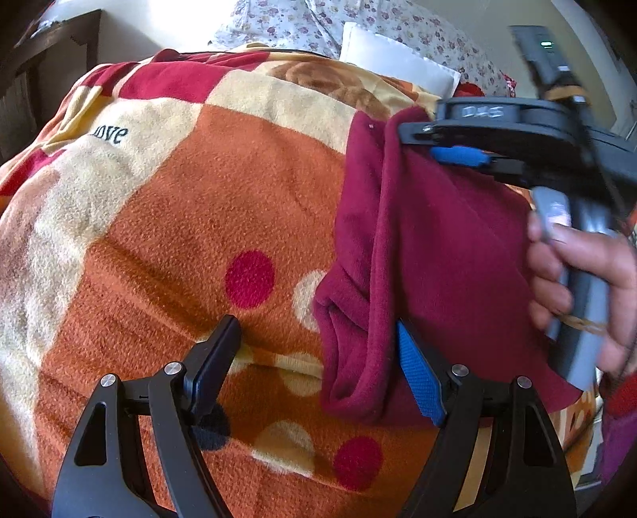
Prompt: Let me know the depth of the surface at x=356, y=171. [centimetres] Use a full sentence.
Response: In this image, the depth of the surface at x=356, y=171 is roughly 15.3 centimetres.

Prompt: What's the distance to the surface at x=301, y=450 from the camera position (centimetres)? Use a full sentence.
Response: From the lens, the surface at x=301, y=450 is about 9.1 centimetres away.

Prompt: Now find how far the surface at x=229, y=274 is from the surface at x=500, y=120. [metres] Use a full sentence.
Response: The Euclidean distance from the surface at x=500, y=120 to the surface at x=229, y=274 measures 0.163 metres.

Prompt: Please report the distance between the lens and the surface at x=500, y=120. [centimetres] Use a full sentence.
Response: The surface at x=500, y=120 sits 7.9 centimetres from the camera.

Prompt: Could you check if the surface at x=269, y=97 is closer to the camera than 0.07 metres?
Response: No.

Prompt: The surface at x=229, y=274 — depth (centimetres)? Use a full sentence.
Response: From where the picture was taken, the surface at x=229, y=274 is about 12.7 centimetres away.

